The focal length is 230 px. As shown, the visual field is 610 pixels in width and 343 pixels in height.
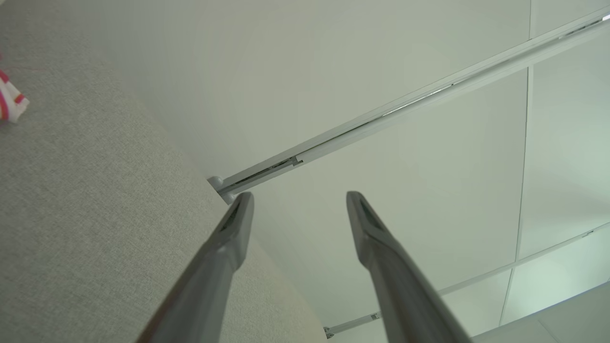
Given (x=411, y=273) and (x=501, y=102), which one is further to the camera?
(x=501, y=102)

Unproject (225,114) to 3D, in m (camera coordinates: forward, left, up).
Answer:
(0.658, 0.230, 0.193)

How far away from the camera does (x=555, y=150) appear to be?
88.0 cm

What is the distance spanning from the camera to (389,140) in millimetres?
767

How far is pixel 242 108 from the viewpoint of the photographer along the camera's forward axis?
25.82 inches

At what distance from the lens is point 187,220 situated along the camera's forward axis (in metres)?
0.307

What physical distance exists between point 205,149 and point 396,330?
29.01 inches

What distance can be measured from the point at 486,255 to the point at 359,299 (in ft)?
2.233

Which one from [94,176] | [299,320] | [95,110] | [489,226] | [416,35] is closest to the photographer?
[94,176]

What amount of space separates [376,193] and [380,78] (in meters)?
0.397

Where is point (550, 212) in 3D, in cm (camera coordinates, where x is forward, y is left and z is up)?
(106.7, -116.3, -14.3)

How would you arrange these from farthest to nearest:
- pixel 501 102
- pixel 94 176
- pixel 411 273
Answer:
pixel 501 102 > pixel 94 176 > pixel 411 273

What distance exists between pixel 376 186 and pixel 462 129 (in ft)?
1.127

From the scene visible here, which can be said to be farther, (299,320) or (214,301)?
(299,320)

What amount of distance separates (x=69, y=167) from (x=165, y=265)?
123 mm

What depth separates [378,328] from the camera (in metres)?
1.291

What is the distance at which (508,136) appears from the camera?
81.7cm

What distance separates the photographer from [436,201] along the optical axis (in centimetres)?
93.0

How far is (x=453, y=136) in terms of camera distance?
0.789m

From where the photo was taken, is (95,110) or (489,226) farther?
(489,226)

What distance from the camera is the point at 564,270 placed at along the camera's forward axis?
1311mm

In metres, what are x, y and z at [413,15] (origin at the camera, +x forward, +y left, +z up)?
(0.593, -0.279, 0.434)

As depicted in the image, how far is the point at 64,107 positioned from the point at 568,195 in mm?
1658
